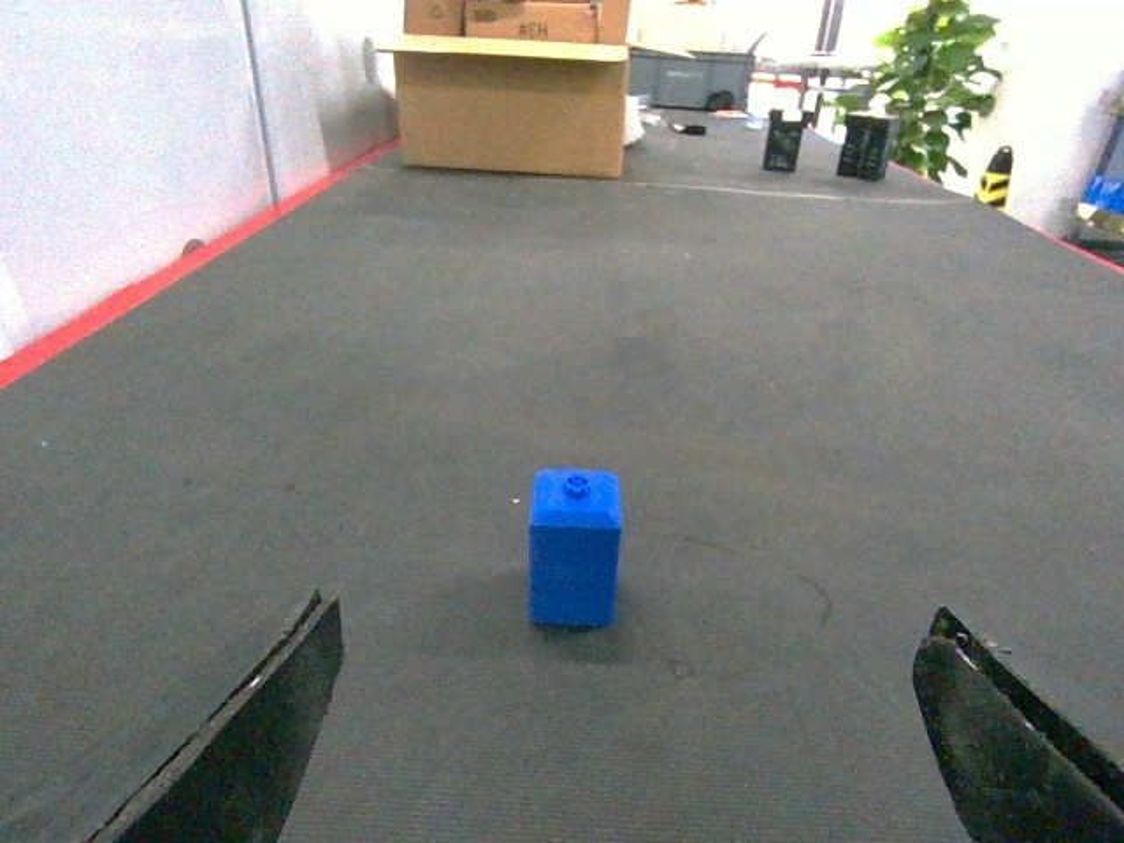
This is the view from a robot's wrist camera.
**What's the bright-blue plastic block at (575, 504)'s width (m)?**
It's about 0.043 m across.

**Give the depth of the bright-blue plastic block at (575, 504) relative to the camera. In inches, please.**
The bright-blue plastic block at (575, 504) sits about 13.8 in away.

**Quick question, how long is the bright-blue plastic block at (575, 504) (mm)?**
83 mm, roughly.

